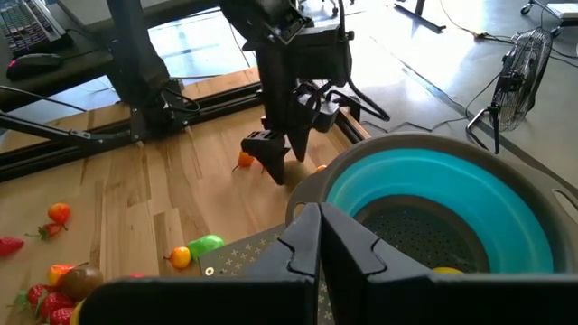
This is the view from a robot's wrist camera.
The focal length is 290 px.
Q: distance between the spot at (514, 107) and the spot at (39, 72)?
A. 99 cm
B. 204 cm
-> B.
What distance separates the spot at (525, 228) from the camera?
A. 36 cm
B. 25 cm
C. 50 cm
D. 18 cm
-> B.
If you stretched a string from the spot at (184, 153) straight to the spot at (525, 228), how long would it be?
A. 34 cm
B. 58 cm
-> B.
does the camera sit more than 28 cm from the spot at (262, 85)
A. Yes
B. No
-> A.
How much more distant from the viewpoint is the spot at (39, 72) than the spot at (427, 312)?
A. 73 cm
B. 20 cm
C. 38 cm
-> A.
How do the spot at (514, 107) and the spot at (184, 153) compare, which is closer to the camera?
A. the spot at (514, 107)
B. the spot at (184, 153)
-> B.
